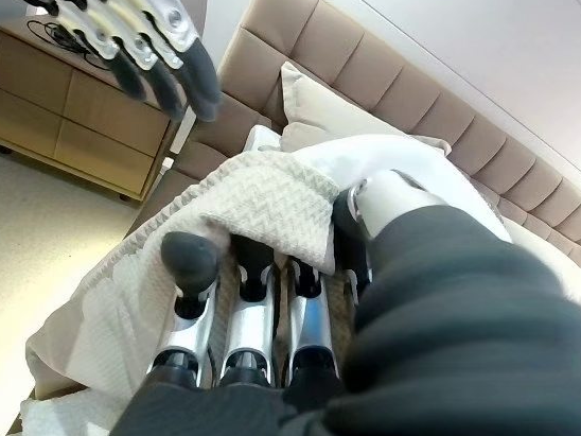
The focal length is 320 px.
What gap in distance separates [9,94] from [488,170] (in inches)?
63.93

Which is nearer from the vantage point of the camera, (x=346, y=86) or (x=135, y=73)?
(x=135, y=73)

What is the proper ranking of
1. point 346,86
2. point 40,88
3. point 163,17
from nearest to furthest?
point 163,17 → point 40,88 → point 346,86

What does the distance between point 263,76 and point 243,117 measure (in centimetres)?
14.8

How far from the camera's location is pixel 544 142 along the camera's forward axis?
1450 mm

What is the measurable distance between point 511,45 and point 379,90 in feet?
1.891

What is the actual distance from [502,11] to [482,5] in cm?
7.9

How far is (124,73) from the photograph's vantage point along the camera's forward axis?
0.150m

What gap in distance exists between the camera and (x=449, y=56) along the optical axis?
124.3 cm

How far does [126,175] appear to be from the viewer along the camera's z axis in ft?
3.021

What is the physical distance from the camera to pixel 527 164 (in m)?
1.349

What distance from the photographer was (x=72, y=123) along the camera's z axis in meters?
0.835

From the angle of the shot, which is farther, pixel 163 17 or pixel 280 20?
pixel 280 20

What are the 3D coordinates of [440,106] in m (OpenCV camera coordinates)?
(0.554, -0.410, 1.200)

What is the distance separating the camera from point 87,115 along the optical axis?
83.0 cm

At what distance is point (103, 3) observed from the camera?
0.126 meters

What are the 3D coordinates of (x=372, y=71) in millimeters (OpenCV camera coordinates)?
(287, -506, 1116)

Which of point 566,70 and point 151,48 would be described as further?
point 566,70

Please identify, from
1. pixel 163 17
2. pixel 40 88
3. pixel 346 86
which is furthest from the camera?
pixel 346 86

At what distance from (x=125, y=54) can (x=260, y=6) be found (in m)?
1.034

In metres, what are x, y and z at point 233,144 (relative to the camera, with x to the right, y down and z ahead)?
(-0.192, -0.252, 1.093)

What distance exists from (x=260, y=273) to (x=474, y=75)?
1.510m

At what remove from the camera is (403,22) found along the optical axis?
3.852 ft
